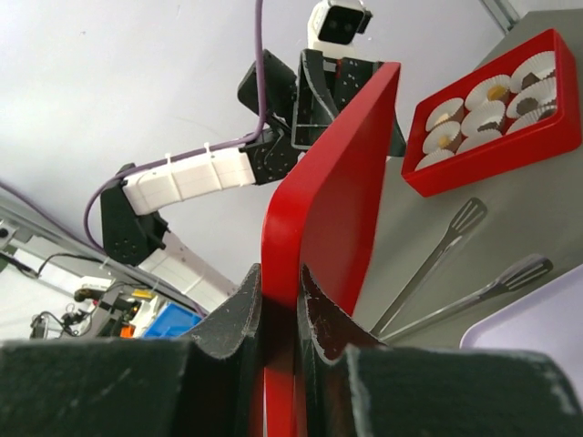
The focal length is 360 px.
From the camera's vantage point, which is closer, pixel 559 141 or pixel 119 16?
pixel 559 141

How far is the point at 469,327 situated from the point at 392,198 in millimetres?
330

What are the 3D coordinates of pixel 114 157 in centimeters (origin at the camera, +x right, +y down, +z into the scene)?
(-40.0, -14.6, 80.1)

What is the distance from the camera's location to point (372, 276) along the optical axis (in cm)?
63.9

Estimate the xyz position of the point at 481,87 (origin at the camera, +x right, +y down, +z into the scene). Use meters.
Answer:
(0.341, -0.240, 0.633)

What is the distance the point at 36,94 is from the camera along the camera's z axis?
72.1 centimetres

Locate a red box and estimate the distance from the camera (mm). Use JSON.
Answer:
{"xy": [428, 177], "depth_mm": 593}

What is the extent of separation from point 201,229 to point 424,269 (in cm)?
57.0

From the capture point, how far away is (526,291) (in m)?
0.412

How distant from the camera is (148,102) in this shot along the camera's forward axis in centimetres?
75.5

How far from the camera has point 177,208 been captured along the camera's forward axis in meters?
0.877

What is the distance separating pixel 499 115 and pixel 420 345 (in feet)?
1.253

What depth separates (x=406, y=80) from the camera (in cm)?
79.3

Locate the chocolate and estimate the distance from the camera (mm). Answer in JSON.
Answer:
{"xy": [495, 91], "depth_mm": 603}

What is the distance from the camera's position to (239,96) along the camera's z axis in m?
0.452

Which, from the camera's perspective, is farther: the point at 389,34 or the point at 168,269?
the point at 389,34

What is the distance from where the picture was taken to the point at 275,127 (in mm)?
468

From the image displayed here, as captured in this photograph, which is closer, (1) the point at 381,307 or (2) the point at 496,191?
(2) the point at 496,191

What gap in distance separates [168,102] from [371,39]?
44.9 centimetres
